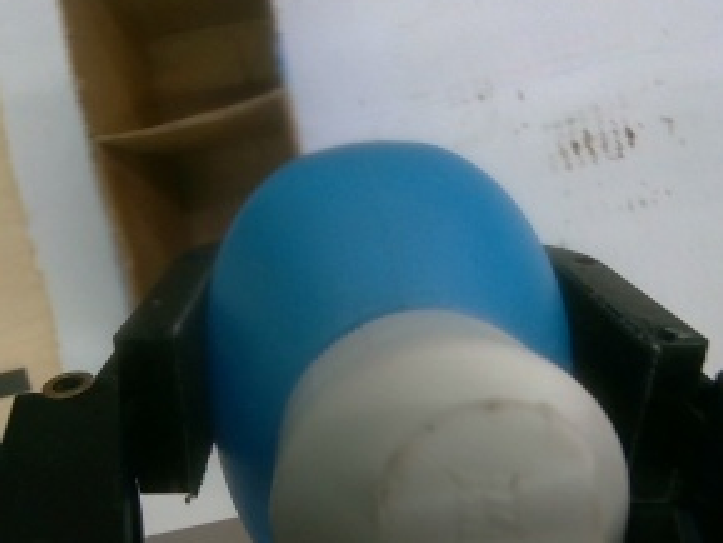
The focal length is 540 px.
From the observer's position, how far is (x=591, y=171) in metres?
0.44

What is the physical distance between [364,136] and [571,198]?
0.17m

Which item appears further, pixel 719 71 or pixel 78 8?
pixel 719 71

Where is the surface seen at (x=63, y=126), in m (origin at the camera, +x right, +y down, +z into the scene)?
(-0.231, -0.113, 0.402)

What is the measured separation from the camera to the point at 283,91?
25.6 centimetres

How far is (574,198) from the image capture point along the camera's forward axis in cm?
44.5

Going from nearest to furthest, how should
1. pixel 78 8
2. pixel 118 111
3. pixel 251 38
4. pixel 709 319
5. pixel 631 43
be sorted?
pixel 78 8 < pixel 118 111 < pixel 251 38 < pixel 631 43 < pixel 709 319

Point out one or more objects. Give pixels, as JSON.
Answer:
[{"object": "white cap", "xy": [449, 451]}]

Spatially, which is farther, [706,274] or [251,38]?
[706,274]

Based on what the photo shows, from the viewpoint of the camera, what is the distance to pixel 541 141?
43.8cm

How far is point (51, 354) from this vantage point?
42.1cm

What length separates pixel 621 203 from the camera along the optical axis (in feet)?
1.48

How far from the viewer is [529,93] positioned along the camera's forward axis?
0.43m

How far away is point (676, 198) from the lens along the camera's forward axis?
45.3cm

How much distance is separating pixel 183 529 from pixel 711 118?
1.818 ft

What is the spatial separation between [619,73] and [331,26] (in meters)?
0.23

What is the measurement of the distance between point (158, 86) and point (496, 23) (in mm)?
265

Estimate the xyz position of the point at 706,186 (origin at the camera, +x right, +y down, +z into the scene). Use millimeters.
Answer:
(279, -69, 455)
